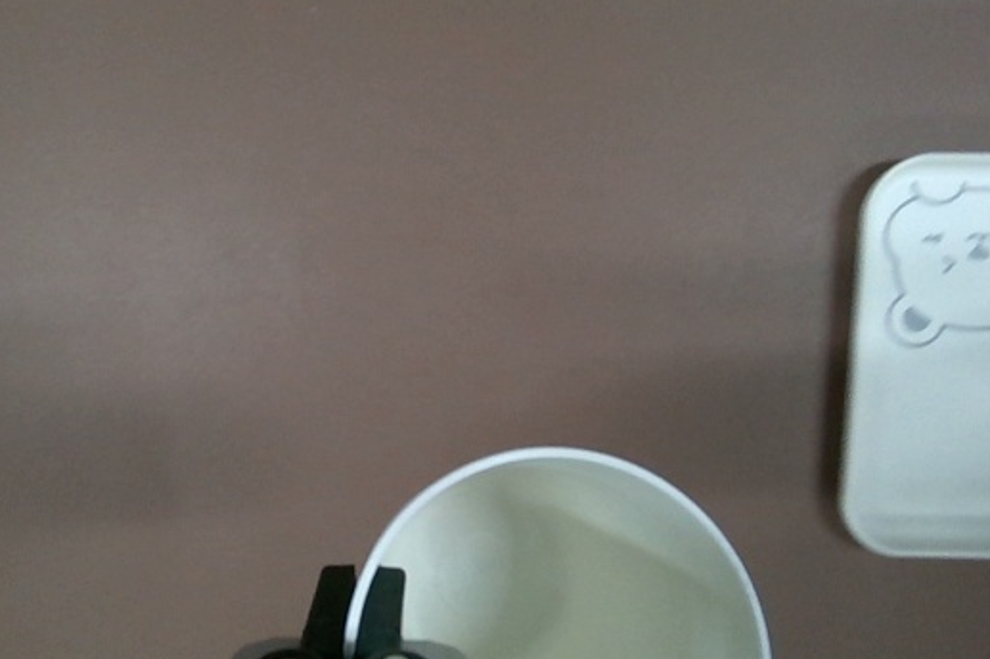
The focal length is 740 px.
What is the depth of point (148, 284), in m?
0.43
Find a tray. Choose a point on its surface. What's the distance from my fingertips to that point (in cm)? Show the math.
Where the fingertips would meet: at (359, 635), depth ≈ 16.4 cm
Tray: at (937, 366), depth ≈ 40.9 cm
Forward = object depth - fingertip depth = 40.9 - 16.4 = 24.5 cm
Right of the fingertips ≈ 30.6 cm
Down from the fingertips ≈ -5.6 cm
Distance = √(forward² + right² + down²) = √(24.5² + 30.6² + (-5.6)²) = 39.6 cm
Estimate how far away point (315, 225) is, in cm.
42.0
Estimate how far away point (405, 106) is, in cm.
41.1
